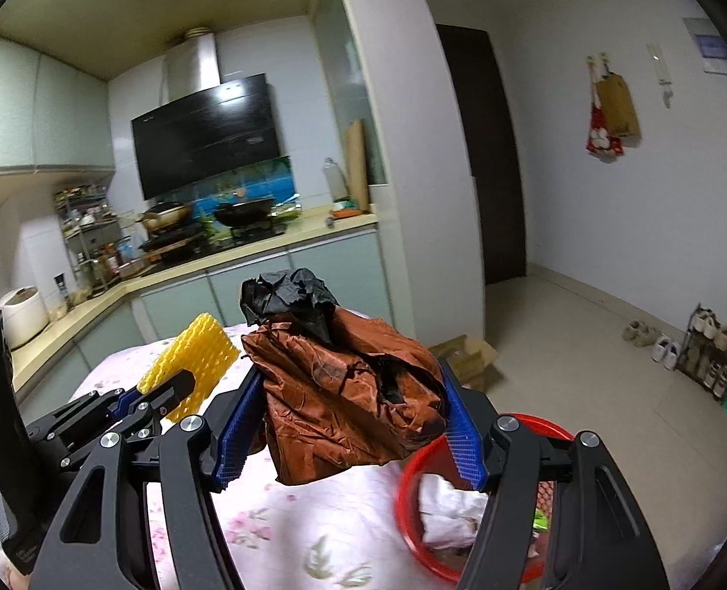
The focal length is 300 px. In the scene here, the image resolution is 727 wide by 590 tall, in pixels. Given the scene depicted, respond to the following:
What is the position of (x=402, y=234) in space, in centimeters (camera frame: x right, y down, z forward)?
(13.0, -20.3, 99.3)

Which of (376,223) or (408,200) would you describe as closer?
(408,200)

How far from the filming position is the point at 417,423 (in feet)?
0.287

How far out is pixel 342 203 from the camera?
159.6 centimetres

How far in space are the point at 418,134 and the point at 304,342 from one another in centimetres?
98.5

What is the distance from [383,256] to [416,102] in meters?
0.653

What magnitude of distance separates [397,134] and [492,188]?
4.543ft

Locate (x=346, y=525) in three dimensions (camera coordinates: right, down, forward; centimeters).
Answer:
(-1.2, 19.8, 20.0)

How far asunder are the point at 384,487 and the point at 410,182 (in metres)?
0.899

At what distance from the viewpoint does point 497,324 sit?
1.669 metres

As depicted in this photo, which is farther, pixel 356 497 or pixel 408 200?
pixel 408 200

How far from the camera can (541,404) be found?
103.3cm

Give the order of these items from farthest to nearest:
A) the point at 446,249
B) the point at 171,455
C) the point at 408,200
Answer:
1. the point at 446,249
2. the point at 408,200
3. the point at 171,455

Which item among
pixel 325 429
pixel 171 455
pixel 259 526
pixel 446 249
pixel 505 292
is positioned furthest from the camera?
pixel 505 292

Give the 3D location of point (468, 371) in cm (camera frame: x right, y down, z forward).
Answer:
(40.0, 28.7, 106.4)

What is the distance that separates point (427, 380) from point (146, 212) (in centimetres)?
150.8

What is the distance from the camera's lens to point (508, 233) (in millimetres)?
2099

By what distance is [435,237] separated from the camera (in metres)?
1.021

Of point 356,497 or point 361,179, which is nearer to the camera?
point 356,497

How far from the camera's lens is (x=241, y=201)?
1309mm

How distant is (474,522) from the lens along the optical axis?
0.727ft

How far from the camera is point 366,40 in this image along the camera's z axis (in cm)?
73.6

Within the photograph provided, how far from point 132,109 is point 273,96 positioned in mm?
924
